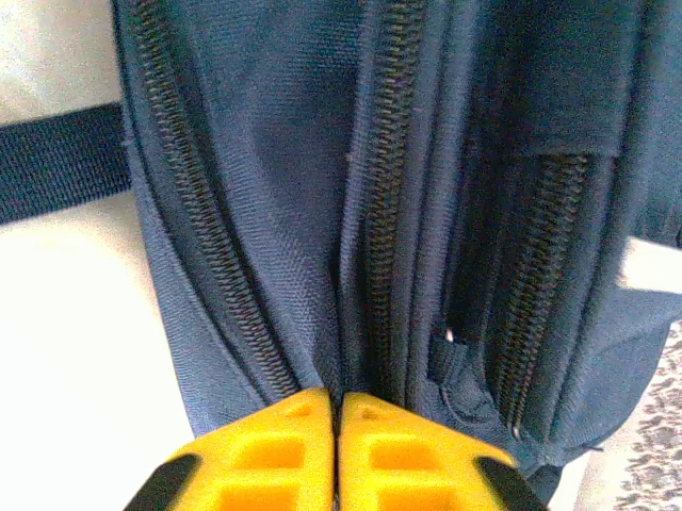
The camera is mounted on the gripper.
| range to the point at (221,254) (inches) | 4.1 |
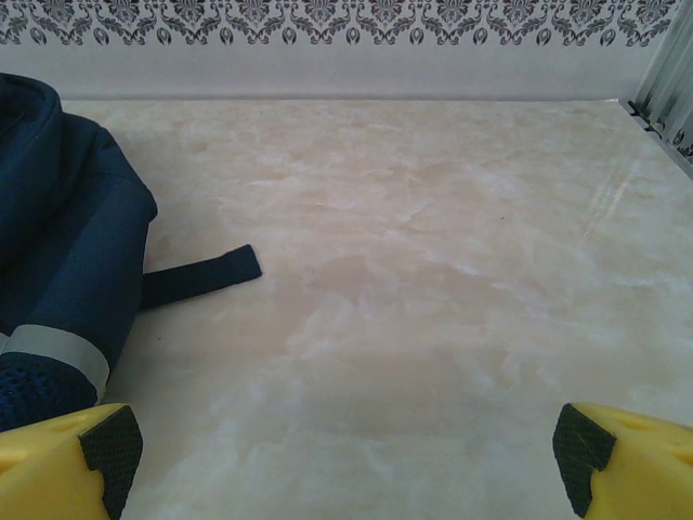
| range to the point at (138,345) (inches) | 8.3 |
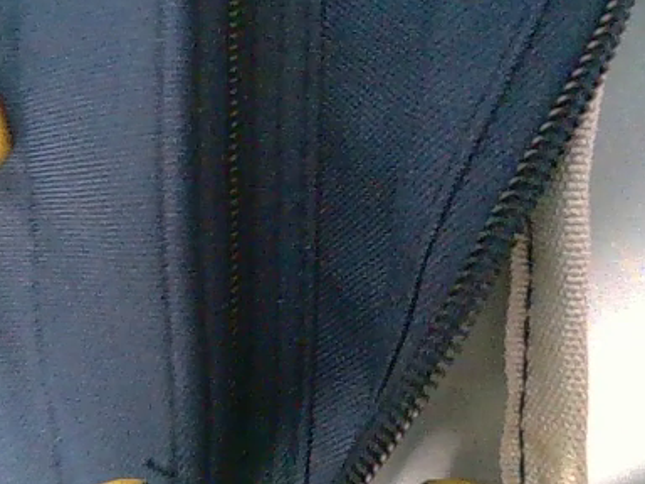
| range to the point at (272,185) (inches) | 3.3 |
